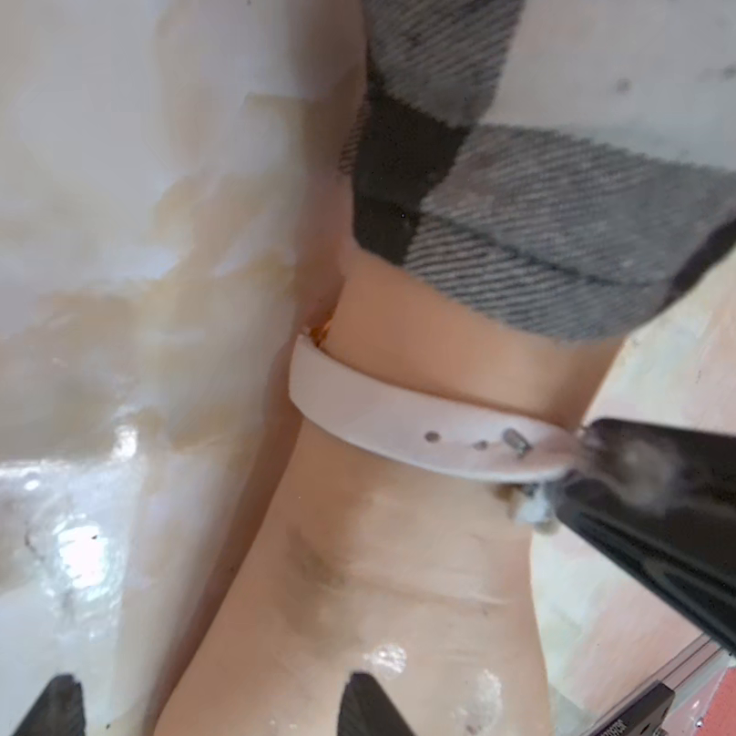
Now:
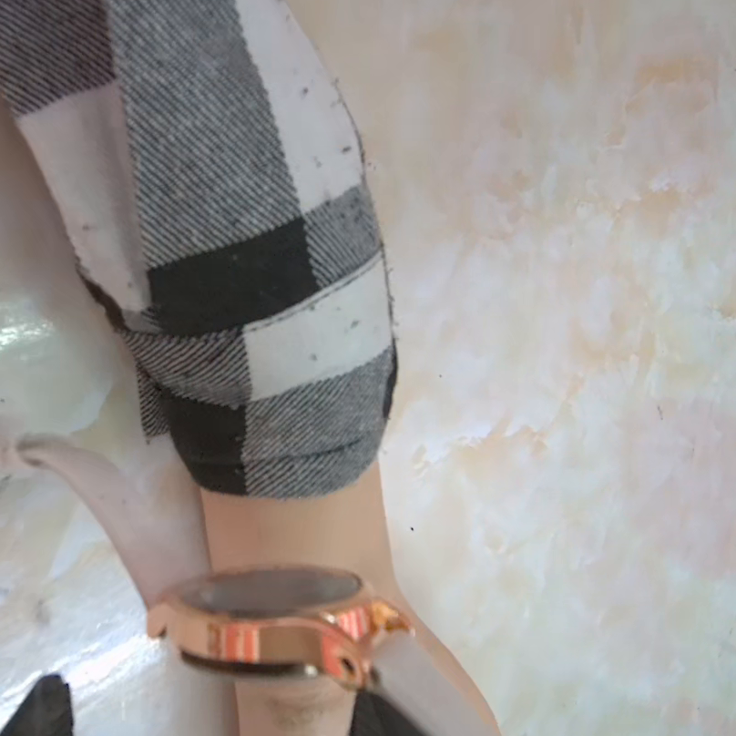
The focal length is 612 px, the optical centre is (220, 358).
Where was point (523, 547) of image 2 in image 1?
hidden
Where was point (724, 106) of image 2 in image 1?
out of view
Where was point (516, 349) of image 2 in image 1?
hidden
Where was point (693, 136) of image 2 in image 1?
out of view
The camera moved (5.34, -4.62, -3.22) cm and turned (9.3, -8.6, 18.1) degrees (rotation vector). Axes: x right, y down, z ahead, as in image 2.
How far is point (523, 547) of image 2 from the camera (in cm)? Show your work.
In image 1: hidden, so can't triangulate
Depth by eye ≈ 22.5 cm
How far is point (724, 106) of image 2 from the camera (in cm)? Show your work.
In image 1: out of view, so can't triangulate
Depth by eye ≈ 28.2 cm
